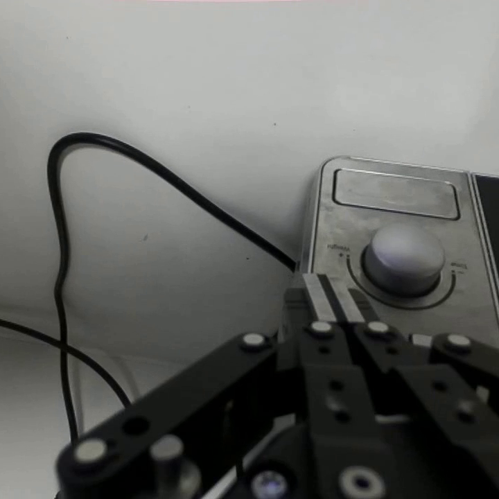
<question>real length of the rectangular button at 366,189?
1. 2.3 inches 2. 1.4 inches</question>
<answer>1</answer>
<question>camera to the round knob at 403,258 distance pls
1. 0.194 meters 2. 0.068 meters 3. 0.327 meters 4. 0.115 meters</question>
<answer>1</answer>
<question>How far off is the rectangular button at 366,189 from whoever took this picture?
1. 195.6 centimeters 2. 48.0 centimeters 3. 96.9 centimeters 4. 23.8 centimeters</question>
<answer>4</answer>
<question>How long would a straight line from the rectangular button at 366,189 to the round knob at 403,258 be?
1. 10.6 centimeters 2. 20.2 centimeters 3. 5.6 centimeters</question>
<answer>3</answer>
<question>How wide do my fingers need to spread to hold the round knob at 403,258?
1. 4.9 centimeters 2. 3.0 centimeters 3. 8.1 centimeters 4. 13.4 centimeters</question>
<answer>2</answer>
